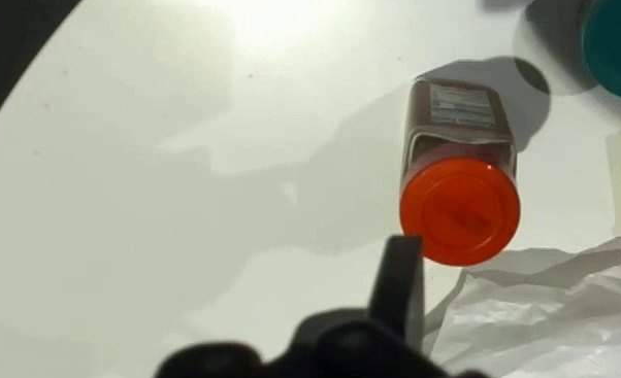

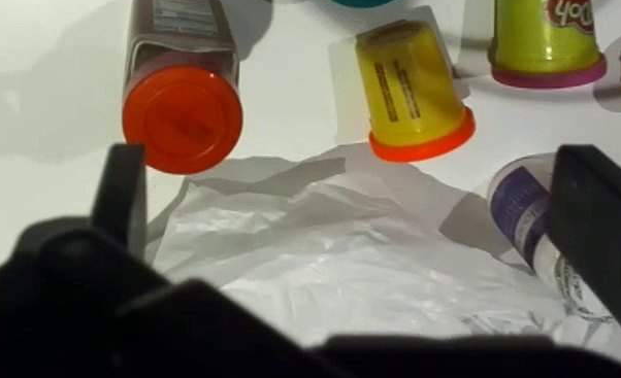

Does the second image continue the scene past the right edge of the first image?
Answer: Yes
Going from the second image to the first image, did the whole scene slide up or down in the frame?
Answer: Down
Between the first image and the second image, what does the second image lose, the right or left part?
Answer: Left
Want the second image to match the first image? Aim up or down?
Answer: Up
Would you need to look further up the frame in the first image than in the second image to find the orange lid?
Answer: No
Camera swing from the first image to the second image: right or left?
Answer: Right
